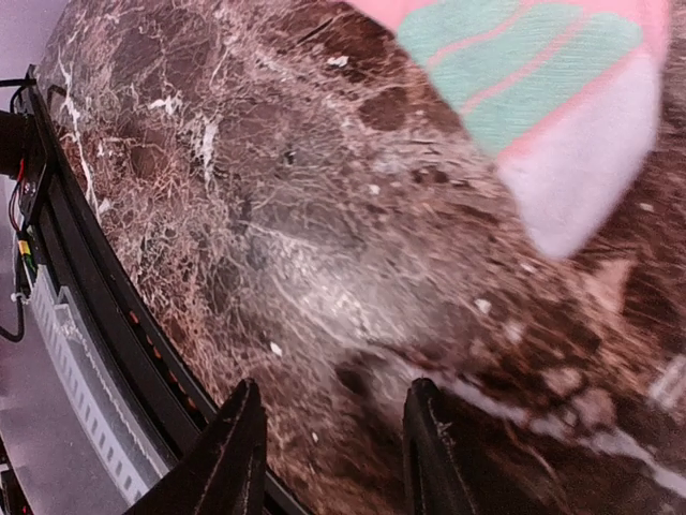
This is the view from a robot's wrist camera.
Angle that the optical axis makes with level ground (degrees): 65 deg
